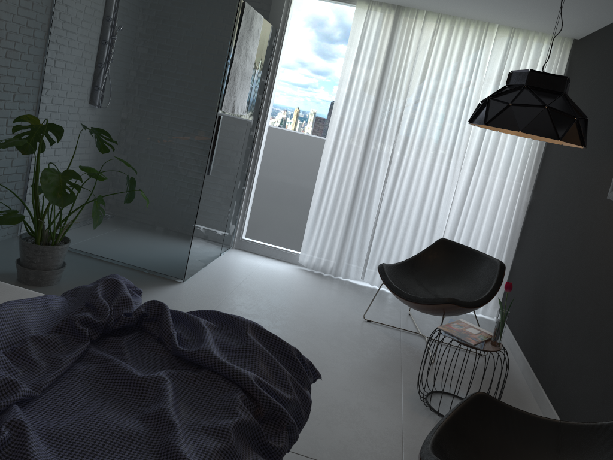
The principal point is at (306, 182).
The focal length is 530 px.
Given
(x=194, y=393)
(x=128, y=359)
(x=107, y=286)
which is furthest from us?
(x=107, y=286)

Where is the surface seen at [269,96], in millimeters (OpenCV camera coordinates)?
(-348, -801, 4923)

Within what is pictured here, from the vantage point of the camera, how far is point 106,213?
4009 millimetres

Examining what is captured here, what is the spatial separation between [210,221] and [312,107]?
1473mm

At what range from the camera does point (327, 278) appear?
15.9 feet

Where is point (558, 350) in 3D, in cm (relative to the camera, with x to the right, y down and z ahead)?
(151, 100, 317)

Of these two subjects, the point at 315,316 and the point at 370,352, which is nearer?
the point at 370,352

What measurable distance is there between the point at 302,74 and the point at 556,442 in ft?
11.9

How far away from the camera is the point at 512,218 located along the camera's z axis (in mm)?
4613

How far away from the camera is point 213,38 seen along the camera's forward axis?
3.73 metres

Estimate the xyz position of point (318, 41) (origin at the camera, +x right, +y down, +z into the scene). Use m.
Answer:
(0.11, -1.30, 4.85)

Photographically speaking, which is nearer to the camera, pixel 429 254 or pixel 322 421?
pixel 322 421

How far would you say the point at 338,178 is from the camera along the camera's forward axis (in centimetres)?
485

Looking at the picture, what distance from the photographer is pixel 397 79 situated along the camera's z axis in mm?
4597

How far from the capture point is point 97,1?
385 centimetres

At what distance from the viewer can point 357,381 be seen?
10.0 feet

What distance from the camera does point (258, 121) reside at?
4940 millimetres

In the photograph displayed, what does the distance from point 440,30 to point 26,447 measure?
13.9ft

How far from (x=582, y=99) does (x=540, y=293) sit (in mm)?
1434

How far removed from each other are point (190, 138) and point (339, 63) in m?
1.71

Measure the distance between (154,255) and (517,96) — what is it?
108 inches

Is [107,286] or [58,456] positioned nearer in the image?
[58,456]

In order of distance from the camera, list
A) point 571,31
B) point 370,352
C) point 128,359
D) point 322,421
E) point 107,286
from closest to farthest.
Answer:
point 128,359 → point 107,286 → point 322,421 → point 370,352 → point 571,31
